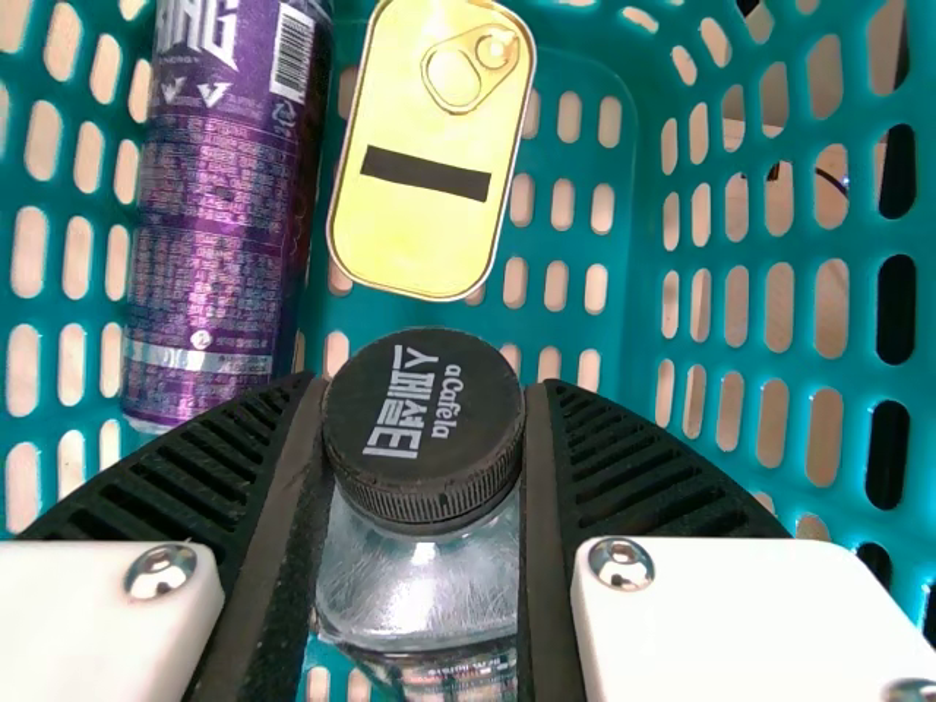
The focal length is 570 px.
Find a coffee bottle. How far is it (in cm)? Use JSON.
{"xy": [417, 576], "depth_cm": 10.7}
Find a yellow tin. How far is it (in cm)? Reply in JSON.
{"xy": [432, 145], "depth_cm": 17.8}
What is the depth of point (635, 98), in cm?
23.6
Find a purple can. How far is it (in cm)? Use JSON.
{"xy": [224, 221], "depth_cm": 16.7}
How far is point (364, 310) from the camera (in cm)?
22.7
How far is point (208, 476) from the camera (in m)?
0.09
